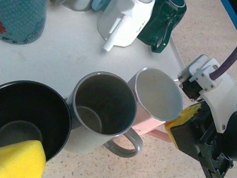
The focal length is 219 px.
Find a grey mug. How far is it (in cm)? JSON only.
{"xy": [104, 107], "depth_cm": 33.1}
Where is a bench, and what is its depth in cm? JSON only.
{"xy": [204, 35], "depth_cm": 65.1}
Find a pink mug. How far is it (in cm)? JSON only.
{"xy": [153, 99], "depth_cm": 33.5}
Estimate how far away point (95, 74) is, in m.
0.263
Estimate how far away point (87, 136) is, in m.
0.241
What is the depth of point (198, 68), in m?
0.235
